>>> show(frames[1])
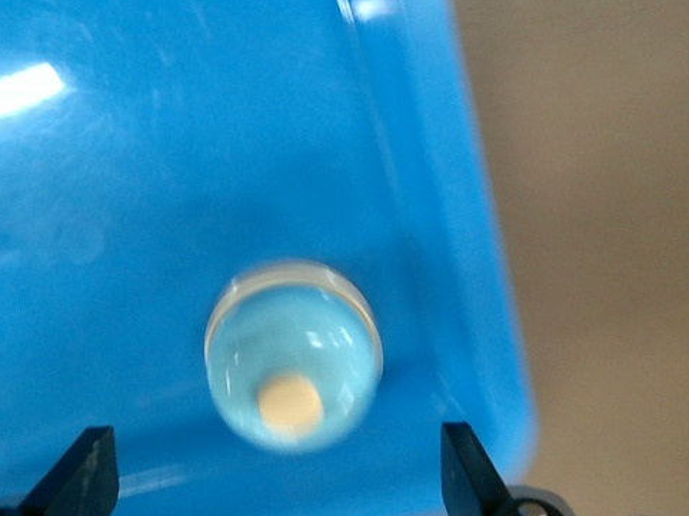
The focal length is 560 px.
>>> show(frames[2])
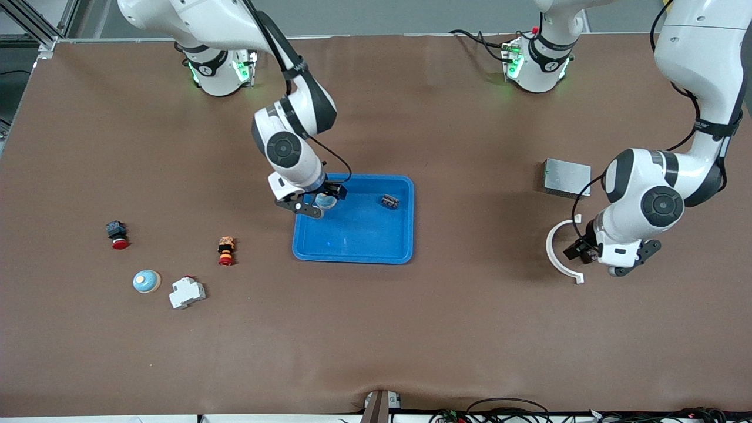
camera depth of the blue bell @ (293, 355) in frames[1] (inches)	7.1
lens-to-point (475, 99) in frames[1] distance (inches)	7.6
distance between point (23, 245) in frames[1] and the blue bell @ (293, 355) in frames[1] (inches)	4.4
